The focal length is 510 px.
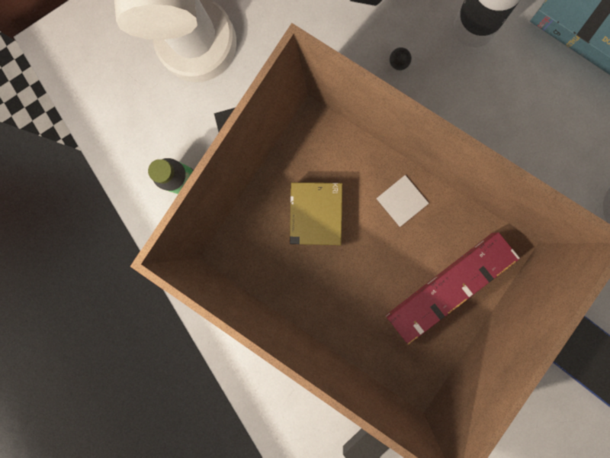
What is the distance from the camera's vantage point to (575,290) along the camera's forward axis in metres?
0.525

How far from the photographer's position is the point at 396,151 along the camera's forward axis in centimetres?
72.8

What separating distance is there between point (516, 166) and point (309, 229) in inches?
11.26

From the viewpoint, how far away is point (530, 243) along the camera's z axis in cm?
71.1

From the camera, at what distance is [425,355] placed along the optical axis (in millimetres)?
717

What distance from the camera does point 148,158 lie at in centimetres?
75.8

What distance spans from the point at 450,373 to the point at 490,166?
0.322m

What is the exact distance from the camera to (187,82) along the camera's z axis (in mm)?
757

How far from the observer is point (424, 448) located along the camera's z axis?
548 millimetres

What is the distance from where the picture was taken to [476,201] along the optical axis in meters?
0.704

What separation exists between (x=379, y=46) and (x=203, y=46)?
24.9 cm

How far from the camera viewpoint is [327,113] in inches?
29.03

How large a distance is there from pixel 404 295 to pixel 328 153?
8.99 inches

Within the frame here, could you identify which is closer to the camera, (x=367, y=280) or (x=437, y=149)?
(x=437, y=149)

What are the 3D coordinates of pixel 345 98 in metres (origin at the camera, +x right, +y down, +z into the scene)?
(0.050, -0.161, 0.631)

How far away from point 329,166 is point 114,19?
391 mm

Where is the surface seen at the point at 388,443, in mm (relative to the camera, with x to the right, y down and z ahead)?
(82, 211, 504)

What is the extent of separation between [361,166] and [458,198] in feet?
0.472

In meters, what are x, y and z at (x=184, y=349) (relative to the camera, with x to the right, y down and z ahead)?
(-0.272, 0.274, 1.163)
